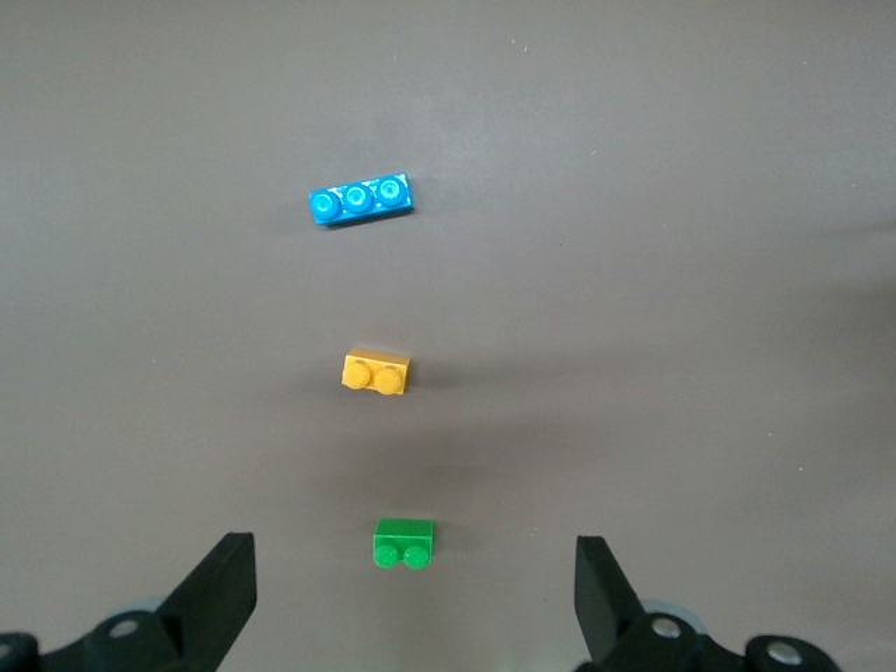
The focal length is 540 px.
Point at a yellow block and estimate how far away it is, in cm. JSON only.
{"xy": [368, 370], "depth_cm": 54.0}
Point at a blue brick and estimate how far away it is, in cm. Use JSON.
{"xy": [381, 196], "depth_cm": 50.4}
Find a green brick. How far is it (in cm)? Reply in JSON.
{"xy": [399, 538], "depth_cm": 58.2}
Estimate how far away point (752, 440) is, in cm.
59.9
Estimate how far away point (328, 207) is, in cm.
50.6
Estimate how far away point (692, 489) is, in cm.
61.0
